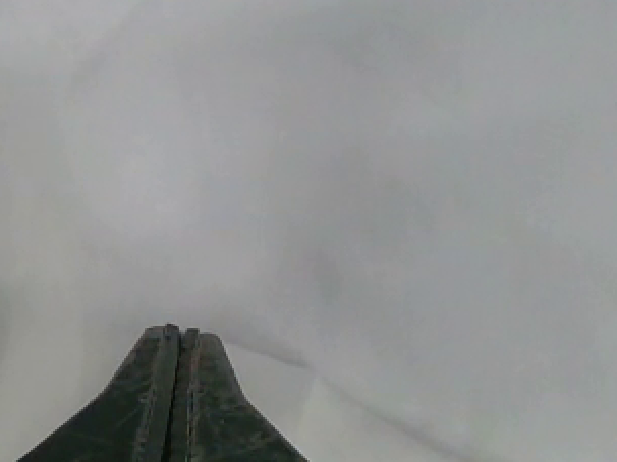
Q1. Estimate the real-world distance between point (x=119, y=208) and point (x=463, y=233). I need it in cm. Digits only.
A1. 10.0

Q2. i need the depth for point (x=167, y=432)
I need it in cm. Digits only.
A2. 9.2

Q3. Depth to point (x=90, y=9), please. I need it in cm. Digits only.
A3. 21.4

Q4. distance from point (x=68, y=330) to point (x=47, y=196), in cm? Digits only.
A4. 4.0

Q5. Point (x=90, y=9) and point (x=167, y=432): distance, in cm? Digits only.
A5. 15.5

